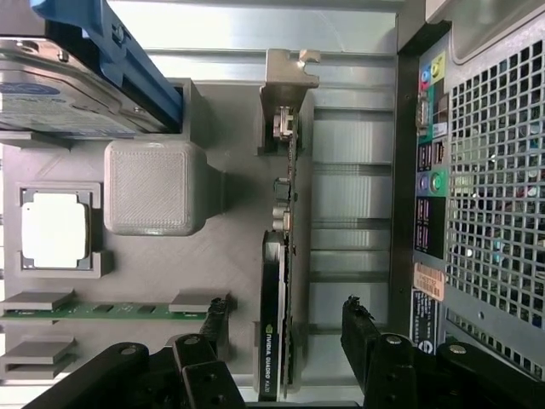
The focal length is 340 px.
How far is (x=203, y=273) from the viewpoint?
0.792 ft

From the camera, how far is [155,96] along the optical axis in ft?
0.521

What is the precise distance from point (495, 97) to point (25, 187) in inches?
11.10

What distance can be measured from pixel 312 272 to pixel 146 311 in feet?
0.391

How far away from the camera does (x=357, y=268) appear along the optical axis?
0.819 ft

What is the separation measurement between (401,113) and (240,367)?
213 millimetres

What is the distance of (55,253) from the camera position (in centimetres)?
22.2

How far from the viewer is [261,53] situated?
24.2 cm

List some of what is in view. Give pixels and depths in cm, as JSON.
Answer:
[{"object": "gpu", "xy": [278, 282], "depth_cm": 16.5}, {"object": "silver end bracket", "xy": [287, 78], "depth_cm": 11.8}]

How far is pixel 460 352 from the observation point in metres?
0.095

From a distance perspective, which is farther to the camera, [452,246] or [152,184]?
[452,246]

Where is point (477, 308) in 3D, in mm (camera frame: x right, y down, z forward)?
(101, 49, 163)

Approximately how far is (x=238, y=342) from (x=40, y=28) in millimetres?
216

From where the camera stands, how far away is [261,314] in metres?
0.168

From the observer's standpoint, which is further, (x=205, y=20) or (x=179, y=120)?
(x=205, y=20)

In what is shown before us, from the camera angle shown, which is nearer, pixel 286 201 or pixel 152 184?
pixel 152 184

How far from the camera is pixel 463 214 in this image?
177 millimetres

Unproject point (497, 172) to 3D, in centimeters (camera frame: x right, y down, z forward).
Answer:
(10.3, -1.6, 15.1)
